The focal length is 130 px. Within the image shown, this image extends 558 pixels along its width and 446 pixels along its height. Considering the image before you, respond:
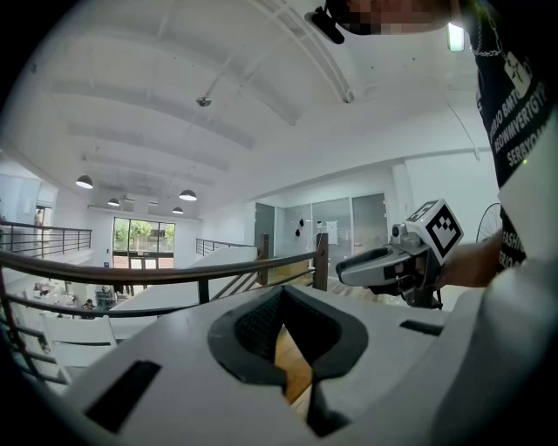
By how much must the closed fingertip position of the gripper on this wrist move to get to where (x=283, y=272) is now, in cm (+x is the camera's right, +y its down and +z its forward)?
(12.9, 168.2, 434.9)

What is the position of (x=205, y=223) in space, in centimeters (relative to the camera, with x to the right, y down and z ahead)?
(-338.2, 3.5, 555.8)

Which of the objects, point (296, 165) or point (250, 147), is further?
point (250, 147)

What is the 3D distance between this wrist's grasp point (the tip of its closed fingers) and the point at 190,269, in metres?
0.764

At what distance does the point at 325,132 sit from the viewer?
2.025 m

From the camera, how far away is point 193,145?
3240mm

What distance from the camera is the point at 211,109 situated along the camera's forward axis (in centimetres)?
218.8

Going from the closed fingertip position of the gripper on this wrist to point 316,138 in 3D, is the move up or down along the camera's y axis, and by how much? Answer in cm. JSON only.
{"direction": "up", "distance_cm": 159.7}

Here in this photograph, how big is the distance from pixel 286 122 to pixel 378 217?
3286 millimetres

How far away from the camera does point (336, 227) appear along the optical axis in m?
3.878

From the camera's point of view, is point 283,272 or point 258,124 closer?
point 258,124

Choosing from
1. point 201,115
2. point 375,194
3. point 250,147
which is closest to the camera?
point 201,115

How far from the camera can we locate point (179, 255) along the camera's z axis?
5.628 m

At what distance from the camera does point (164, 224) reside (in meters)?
5.538

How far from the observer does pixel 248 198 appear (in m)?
3.414

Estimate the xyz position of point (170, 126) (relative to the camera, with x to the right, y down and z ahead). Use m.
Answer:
(-2.796, -2.461, 2.353)

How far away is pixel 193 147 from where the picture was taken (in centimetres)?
335.7

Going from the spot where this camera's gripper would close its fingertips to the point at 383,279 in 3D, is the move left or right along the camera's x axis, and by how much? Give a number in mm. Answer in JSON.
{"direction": "right", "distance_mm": 127}

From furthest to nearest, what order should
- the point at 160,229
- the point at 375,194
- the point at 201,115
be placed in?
1. the point at 160,229
2. the point at 375,194
3. the point at 201,115

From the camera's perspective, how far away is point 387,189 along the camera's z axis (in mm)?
2949

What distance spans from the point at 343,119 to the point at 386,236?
295.2 centimetres

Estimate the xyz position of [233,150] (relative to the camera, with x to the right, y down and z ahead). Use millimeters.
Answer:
(-1447, -2255, 3694)

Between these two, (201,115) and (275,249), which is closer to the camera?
(201,115)

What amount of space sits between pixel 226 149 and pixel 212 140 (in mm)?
520

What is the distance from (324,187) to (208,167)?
423.5 centimetres

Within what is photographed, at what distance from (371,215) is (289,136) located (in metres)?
2.937

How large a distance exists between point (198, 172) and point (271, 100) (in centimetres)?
402.8
